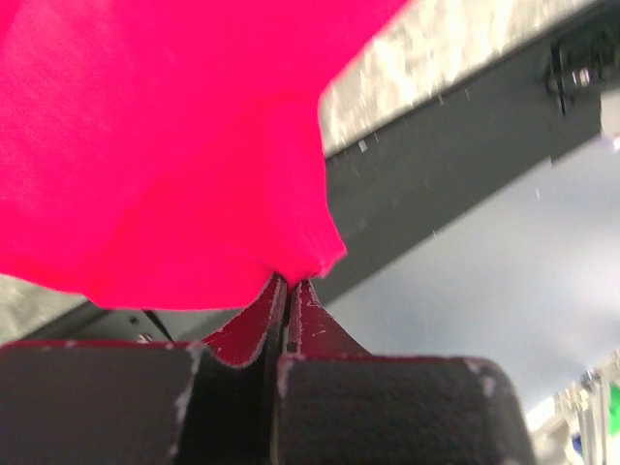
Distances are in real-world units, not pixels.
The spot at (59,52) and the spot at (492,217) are 14.9 inches apart.
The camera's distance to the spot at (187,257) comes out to 10.2 inches.
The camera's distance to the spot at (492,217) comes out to 15.0 inches.
